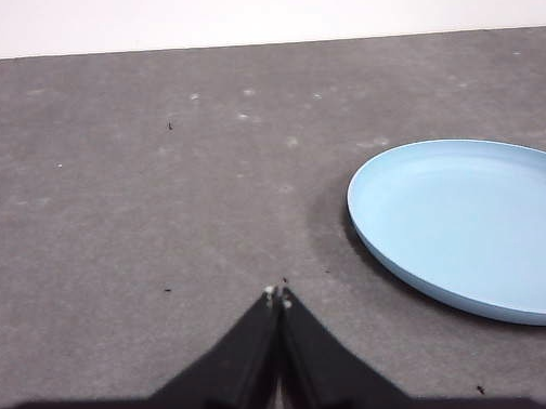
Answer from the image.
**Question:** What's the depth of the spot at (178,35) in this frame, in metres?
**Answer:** 0.733 metres.

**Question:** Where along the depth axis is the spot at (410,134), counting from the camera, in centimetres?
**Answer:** 49.0 centimetres.

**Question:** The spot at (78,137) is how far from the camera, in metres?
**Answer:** 0.485 metres.

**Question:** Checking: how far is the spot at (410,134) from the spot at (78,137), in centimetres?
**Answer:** 32.7 centimetres.

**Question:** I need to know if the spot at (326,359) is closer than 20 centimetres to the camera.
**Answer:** Yes.

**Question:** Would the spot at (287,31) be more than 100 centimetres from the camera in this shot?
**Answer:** No.

